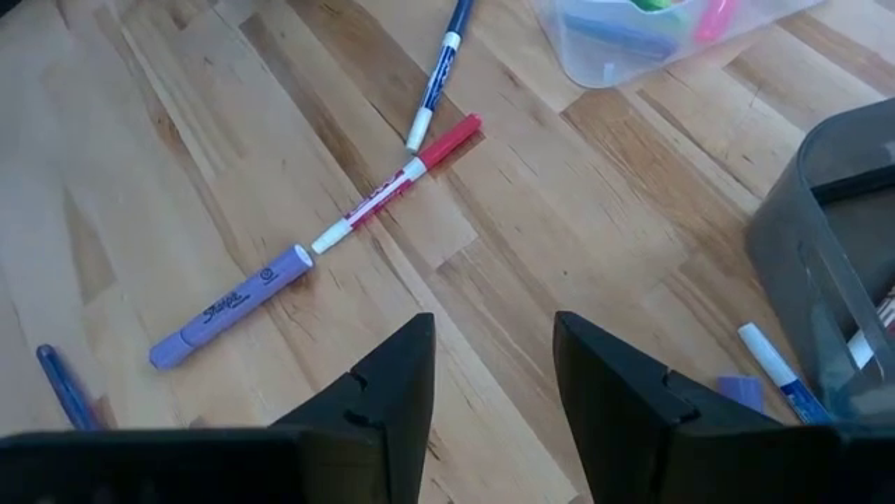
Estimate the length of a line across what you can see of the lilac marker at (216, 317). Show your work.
Actual span ≈ 12.2 cm
Endpoints: (152, 365), (306, 253)
Span in the image = √((306 − 152)² + (365 − 253)²) = 190 px
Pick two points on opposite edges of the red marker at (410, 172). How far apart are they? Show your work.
Actual span ≈ 13.7 cm
Endpoints: (314, 250), (479, 118)
Span in the image = √((479 − 314)² + (250 − 118)²) = 211 px
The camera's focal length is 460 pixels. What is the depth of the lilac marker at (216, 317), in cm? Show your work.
Distance = focal length × actual span / span in the image = 460 × 12.2 / 190 = 29.5 cm
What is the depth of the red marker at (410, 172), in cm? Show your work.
Distance = focal length × actual span / span in the image = 460 × 13.7 / 211 = 29.9 cm
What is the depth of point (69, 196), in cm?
36.4
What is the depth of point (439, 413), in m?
0.25
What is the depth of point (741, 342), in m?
0.23
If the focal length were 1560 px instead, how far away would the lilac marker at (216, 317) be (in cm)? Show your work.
Distance = focal length × actual span / span in the image = 1560 × 12.2 / 190 = 100.2 cm
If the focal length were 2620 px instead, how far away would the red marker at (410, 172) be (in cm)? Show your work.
Distance = focal length × actual span / span in the image = 2620 × 13.7 / 211 = 170.1 cm
